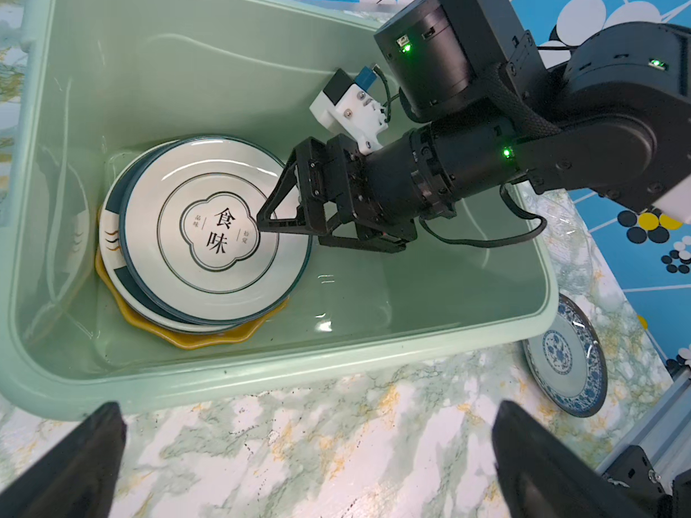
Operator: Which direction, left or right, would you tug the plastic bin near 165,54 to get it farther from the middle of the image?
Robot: Left
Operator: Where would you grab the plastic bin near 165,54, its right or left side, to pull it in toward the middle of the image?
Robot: Right
